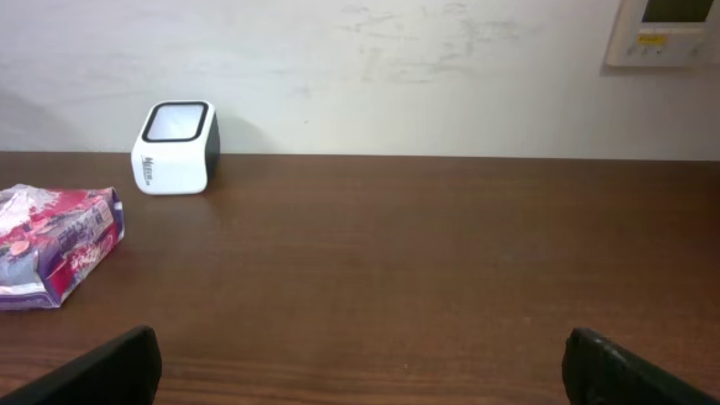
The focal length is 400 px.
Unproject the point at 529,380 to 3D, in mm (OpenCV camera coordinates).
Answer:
(119, 125, 280)

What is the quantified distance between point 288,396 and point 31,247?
23.8 cm

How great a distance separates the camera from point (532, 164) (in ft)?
1.999

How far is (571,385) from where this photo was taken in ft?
0.301

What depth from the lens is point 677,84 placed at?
0.574 metres

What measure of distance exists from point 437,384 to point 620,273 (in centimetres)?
23.2

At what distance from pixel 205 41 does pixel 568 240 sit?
1.738 feet

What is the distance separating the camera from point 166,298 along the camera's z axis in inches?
13.71

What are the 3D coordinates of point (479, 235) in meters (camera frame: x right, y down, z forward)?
(0.131, 0.036, 0.438)

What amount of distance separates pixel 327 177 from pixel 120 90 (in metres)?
0.340

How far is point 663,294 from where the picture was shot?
1.179 ft

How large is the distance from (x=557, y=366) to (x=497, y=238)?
164 millimetres

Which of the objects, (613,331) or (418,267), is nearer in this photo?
(613,331)

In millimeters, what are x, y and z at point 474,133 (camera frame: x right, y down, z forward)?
(176, -105, 616)

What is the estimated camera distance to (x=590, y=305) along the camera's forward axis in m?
0.346

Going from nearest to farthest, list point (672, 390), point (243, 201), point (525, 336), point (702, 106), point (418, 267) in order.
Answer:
1. point (672, 390)
2. point (525, 336)
3. point (418, 267)
4. point (243, 201)
5. point (702, 106)

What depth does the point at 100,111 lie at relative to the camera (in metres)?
0.608

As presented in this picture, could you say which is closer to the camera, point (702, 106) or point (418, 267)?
point (418, 267)

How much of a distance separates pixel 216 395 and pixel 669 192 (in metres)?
0.598

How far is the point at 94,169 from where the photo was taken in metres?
0.578

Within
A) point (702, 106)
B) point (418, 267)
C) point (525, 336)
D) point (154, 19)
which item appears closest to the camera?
point (525, 336)

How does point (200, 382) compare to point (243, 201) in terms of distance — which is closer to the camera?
point (200, 382)

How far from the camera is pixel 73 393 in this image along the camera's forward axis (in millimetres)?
68
